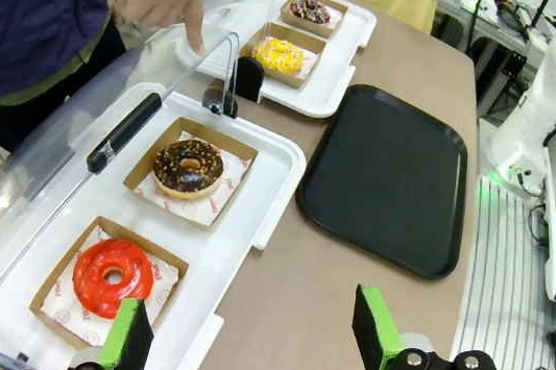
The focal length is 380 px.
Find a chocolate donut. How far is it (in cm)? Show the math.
Location: (188, 167)
Endpoints: (153, 169), (222, 169)
Apparent span = 222 - 153 = 69 px
Real span ≈ 9.3 cm
Distance from the camera = focal length · real span / apparent span = 380 · 9.3 / 69 = 51.2 cm
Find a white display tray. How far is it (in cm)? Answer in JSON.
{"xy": [5, 330], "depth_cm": 37.4}
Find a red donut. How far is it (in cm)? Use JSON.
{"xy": [100, 296], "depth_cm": 38.5}
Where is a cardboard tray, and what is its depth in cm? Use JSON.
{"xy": [119, 231], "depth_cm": 44.5}
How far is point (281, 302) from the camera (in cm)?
44.1
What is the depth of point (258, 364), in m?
0.398
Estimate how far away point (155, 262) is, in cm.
43.4
